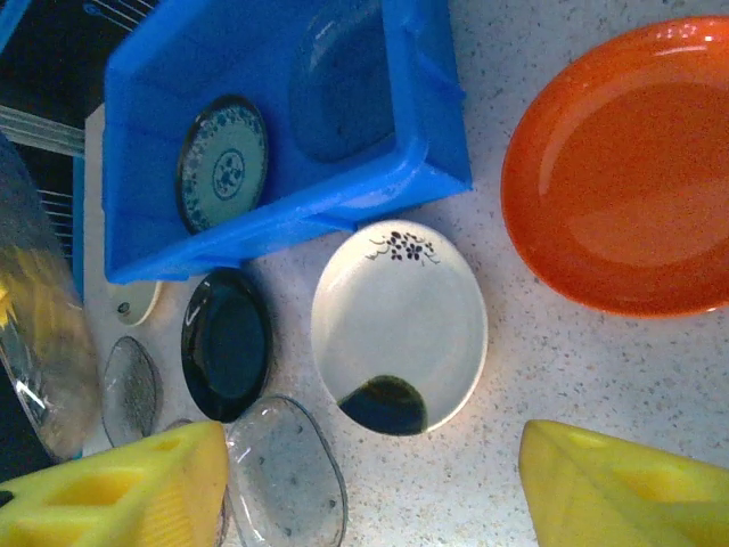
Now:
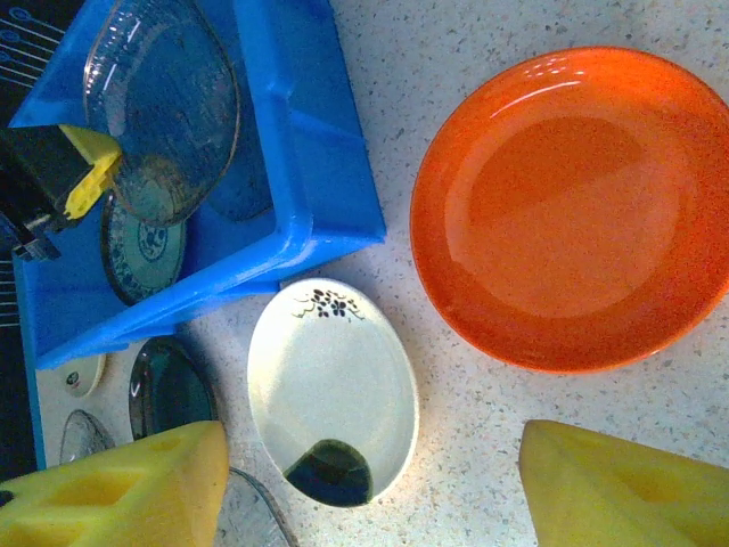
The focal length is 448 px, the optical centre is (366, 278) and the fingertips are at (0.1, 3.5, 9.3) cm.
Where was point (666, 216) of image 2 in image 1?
out of view
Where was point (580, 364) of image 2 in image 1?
[658, 309]
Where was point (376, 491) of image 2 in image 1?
[429, 425]
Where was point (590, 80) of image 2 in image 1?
[717, 48]
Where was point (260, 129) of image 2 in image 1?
[390, 59]
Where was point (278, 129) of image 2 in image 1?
[408, 62]
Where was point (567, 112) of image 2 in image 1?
[686, 76]
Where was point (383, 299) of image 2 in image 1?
[460, 246]
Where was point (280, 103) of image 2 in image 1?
[411, 40]
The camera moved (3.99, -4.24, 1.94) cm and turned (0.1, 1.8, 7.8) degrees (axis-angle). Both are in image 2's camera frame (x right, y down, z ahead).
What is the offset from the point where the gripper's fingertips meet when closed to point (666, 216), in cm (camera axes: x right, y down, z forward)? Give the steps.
In image 1: out of view, so can't triangulate
Depth ~ 19.2 cm
Right of the camera ~ 13.1 cm
Down from the camera ~ -2.7 cm
From the fingertips = (right, down, depth) - fingertips = (13.1, -2.7, 19.2) - (0.1, 3.5, 9.3) = (13.0, -6.2, 9.9) cm
If I closed now, would that point be between the fingertips? no
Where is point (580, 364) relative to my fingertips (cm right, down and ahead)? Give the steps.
In image 1: (658, 309)
Lens distortion: small
Without the rotation = (658, 309) rotated by (-0.1, -1.8, -7.8) degrees = (640, 271)
Shift in y = 271 - 364 = -93 px
Pixels from centre = 271 - 278 = -7 px
Depth = (focal length * move down - pixels from centre * move ahead) / shift = (448 * (-4.24) - (-7) * 1.94) / (-93) = (-1899.52 - (-13.58)) / (-93) = -1885.94 / (-93) = 20.3 cm
Right of the camera = (x - centre x) * depth / focal length = (580 - 366) * 20.3 / 448 = 9.7 cm
Down from the camera = (y - centre y) * depth / focal length = (364 - 278) * 20.3 / 448 = 3.9 cm
From the fingertips = (right, down, depth) - fingertips = (9.7, 3.9, 20.3) - (0.1, 3.5, 9.3) = (9.6, 0.4, 11.0) cm
If I closed now, would that point be between the fingertips? no
